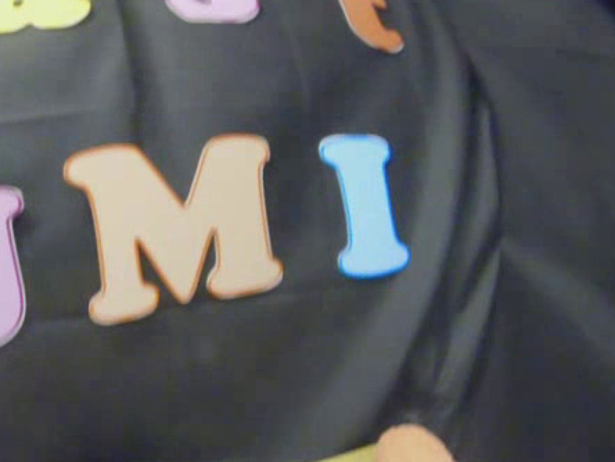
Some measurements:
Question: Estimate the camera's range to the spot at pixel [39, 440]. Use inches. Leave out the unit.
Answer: 23.8

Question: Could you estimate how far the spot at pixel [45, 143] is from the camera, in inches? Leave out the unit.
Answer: 24.1

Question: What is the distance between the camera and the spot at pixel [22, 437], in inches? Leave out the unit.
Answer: 23.3

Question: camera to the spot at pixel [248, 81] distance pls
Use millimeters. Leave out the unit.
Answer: 764

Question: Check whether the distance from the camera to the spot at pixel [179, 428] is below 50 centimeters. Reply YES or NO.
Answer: NO

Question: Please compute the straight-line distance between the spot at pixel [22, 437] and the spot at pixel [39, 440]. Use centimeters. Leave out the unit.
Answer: 3.2

